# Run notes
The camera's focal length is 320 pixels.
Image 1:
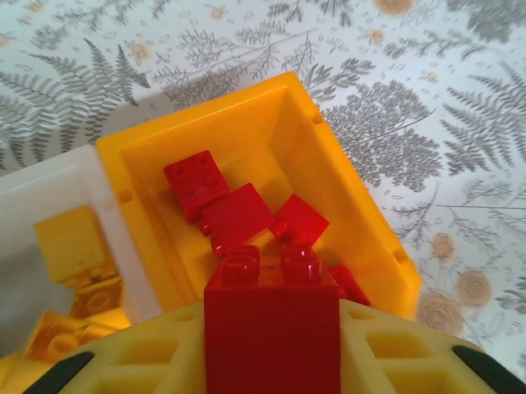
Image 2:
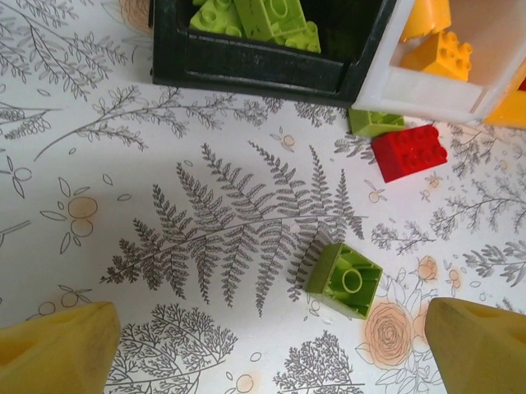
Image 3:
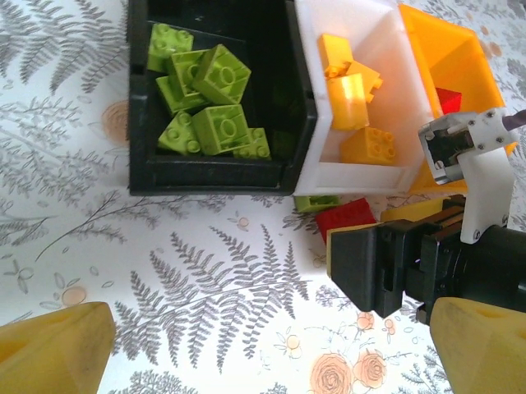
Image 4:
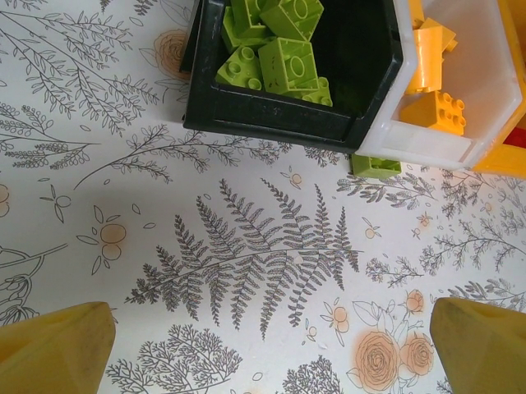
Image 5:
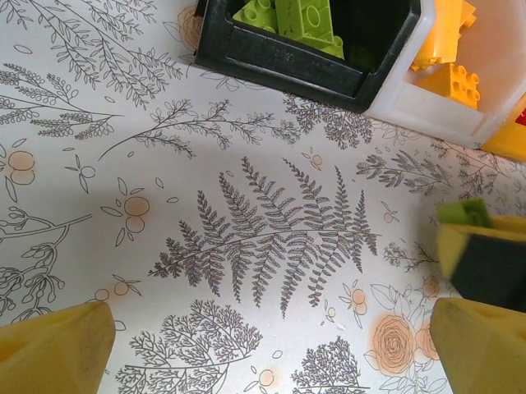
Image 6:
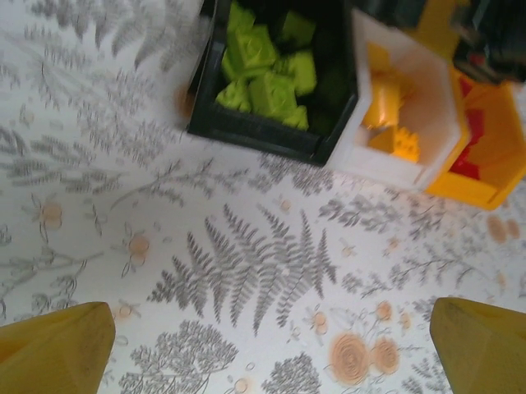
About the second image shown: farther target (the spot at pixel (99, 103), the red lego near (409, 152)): the red lego near (409, 152)
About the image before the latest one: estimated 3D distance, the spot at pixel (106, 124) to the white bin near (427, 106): 214 millimetres
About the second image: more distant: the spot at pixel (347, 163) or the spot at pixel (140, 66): the spot at pixel (347, 163)
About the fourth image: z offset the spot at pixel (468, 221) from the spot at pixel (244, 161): 82 millimetres
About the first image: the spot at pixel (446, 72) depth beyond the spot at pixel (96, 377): 251 millimetres
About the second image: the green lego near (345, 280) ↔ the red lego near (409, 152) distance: 104 millimetres
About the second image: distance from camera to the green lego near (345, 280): 186 millimetres
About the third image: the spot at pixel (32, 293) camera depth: 189 millimetres
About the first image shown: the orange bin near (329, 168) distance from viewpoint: 183 millimetres
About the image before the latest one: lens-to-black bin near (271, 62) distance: 189 millimetres
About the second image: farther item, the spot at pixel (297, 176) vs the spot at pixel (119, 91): the spot at pixel (297, 176)
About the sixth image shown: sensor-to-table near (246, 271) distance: 251 millimetres
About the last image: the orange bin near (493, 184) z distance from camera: 377 millimetres
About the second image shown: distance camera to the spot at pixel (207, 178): 184 millimetres
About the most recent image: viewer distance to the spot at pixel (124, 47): 261 millimetres
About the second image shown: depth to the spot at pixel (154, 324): 157 millimetres
